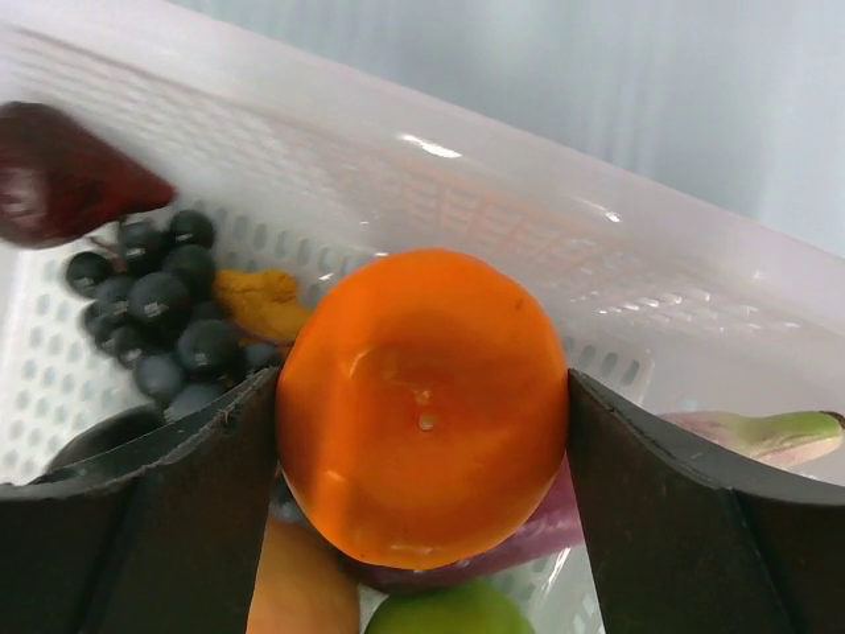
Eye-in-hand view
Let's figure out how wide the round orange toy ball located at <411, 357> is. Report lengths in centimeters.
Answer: Approximately 7.1 centimeters.
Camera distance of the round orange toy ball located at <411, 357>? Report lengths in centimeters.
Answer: Approximately 11.5 centimeters.
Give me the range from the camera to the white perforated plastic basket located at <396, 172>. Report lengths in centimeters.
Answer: Approximately 12.4 centimeters.
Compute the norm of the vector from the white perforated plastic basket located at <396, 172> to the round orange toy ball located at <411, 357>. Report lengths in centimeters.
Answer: Approximately 4.5 centimeters.
